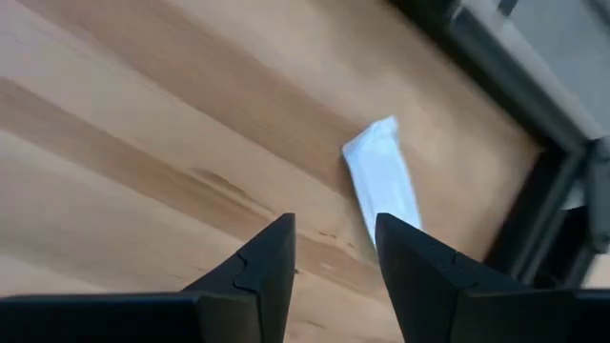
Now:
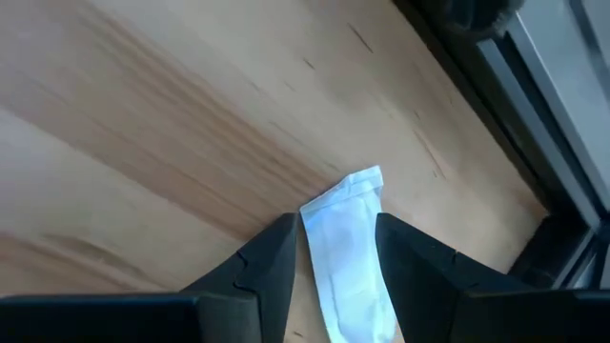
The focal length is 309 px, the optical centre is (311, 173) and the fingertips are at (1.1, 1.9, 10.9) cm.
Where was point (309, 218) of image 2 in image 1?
[349, 154]
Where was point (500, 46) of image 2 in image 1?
[461, 22]
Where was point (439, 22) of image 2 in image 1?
[420, 14]
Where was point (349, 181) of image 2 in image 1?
[373, 128]
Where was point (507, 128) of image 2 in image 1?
[484, 84]
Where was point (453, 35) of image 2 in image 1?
[430, 21]
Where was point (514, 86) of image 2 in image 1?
[480, 48]
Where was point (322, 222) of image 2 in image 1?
[358, 158]
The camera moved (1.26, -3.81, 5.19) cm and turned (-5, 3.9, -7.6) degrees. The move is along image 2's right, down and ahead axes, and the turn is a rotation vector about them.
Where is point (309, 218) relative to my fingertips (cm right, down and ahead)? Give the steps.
Match in image 1: (349, 154)
Lens distortion: small
Corrected for the turn = (349, 154) rotated by (5, -3.9, 7.6) degrees = (332, 131)
Disparity in y = 131 − 218 = -87 px
Pixels from centre = 131 − 173 = -42 px
Depth = (focal length × move down − pixels from centre × move ahead) / disparity = (309 × (-3.81) − (-42) × 5.19) / (-87) = (-1177.29 − (-217.98)) / (-87) = -959.31 / (-87) = 11.0 cm
Right of the camera = (x − centre x) × depth / focal length = (309 − 311) × 11.0 / 309 = -0.1 cm
Down from the camera = (y − centre y) × depth / focal length = (218 − 173) × 11.0 / 309 = 1.6 cm
From the fingertips = (right, down, depth) − fingertips = (-0.1, 1.6, 11.0) − (1.1, 1.9, 10.9) = (-1.2, -0.3, 0.1) cm
Is that point where the fingertips would close? yes
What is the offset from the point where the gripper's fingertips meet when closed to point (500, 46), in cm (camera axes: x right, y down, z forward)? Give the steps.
Match in image 1: (461, 22)
Lens distortion: small
Corrected for the turn = (461, 22) rotated by (5, -3.9, 7.6) degrees = (462, 13)
Disparity in x = 462 − 500 = -38 px
Pixels from centre = 462 − 311 = 151 px
Depth = (focal length × move right − pixels from centre × move ahead) / disparity = (309 × 1.26 − 151 × 5.19) / (-38) = (389.34 − 783.69) / (-38) = -394.35 / (-38) = 10.4 cm
Right of the camera = (x − centre x) × depth / focal length = (500 − 311) × 10.4 / 309 = 6.4 cm
Down from the camera = (y − centre y) × depth / focal length = (46 − 173) × 10.4 / 309 = -4.3 cm
From the fingertips = (right, down, depth) − fingertips = (6.4, -4.3, 10.4) − (1.1, 1.9, 10.9) = (5.3, -6.2, -0.5) cm
Is that point where the fingertips would close? no
